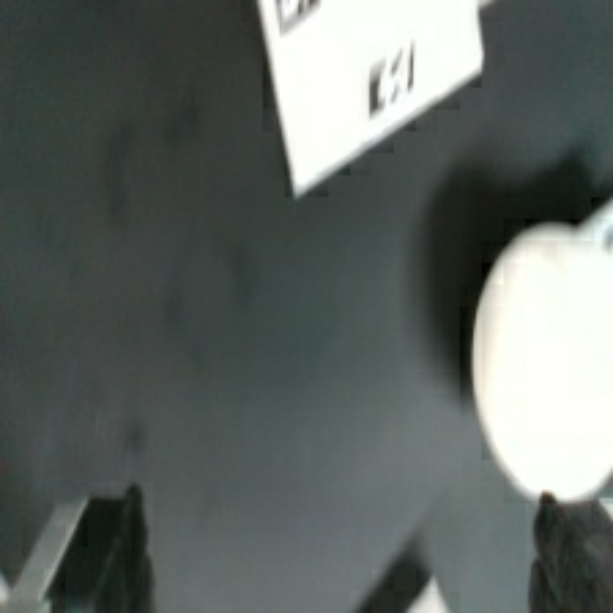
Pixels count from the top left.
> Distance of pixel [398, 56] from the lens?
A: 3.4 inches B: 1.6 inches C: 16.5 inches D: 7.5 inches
D
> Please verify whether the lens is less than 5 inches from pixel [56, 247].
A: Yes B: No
B
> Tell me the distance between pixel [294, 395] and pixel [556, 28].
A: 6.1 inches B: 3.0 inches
A
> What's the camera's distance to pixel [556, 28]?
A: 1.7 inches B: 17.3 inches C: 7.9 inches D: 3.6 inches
C
